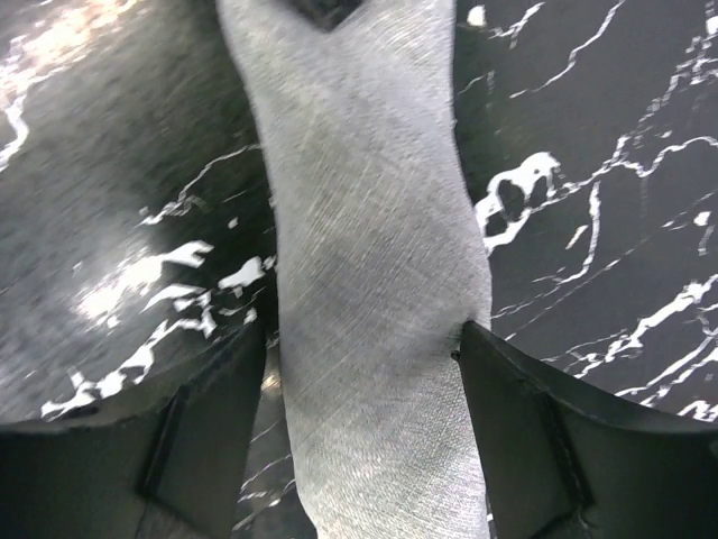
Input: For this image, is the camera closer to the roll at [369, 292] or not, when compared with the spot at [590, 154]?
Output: Yep
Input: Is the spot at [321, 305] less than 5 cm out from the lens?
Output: Nope
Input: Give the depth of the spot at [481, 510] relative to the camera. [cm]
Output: 15.5 cm or so.
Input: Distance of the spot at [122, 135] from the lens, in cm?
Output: That's 12.3 cm.
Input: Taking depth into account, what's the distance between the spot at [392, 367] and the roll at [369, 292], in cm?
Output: I'd say 2.6 cm.
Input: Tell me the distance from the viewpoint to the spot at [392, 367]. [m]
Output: The camera is 0.135 m from the spot at [392, 367].
